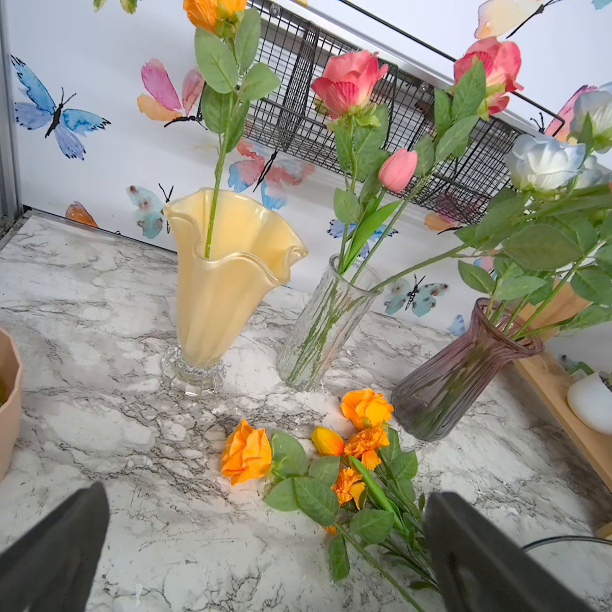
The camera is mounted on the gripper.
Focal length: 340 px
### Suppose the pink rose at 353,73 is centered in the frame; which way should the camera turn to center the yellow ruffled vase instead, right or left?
left

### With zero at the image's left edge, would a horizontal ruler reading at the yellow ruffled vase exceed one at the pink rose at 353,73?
no

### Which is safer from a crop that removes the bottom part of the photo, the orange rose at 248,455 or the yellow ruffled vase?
the yellow ruffled vase

